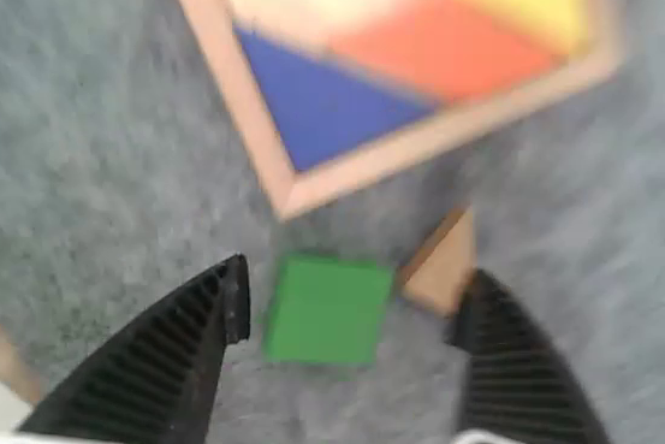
The green square has a depth from the camera of 177 mm.
The true width of the green square is 39 mm.
